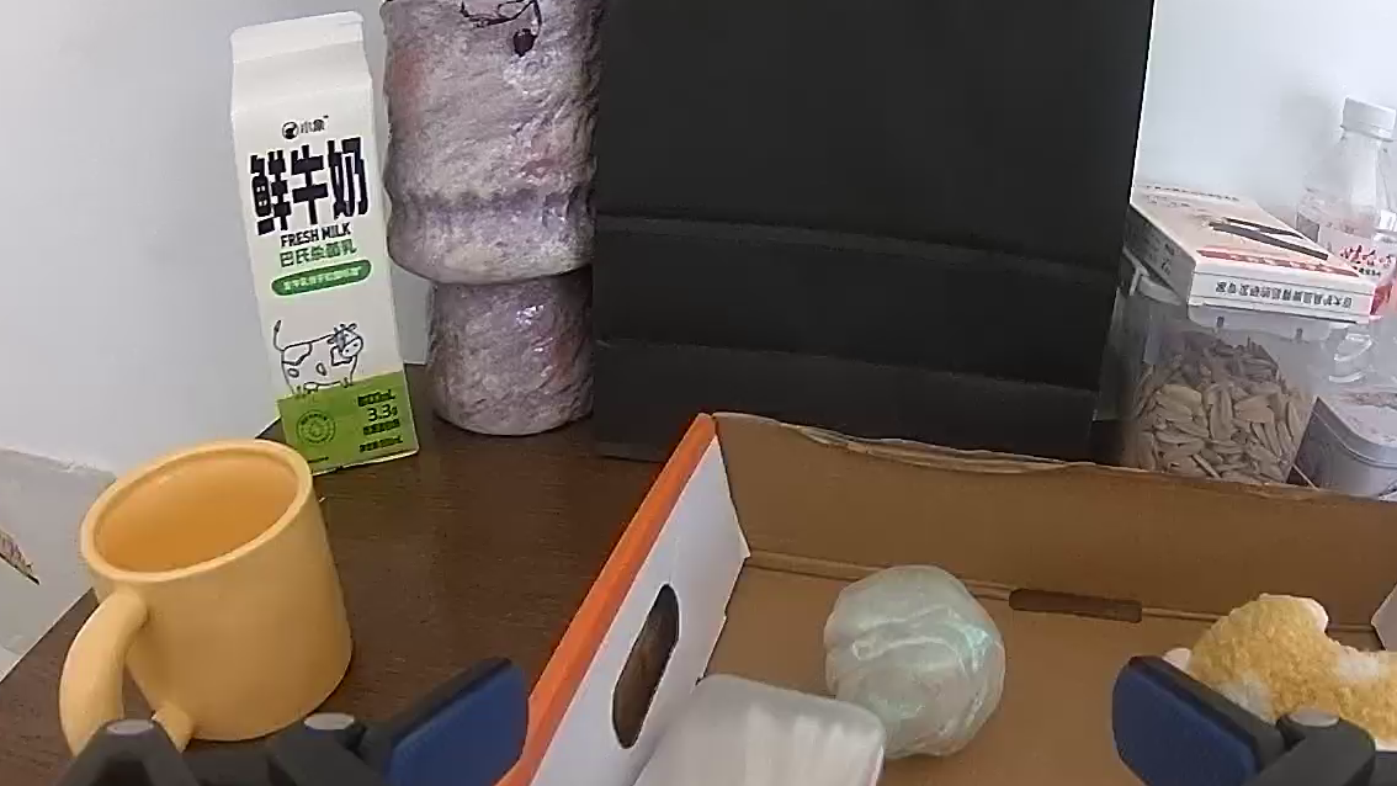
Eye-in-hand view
What distance separates the pale green ball at (915, 660) from the cardboard box at (1087, 532)? Report lengths in meters. A rough figure will do.
~0.13 meters
In the real world, how wide is the pale green ball? Report lengths in meters. A rough figure will do.
~0.06 meters
Say which is more distant from the camera: the pale green ball or the cardboard box.
the cardboard box
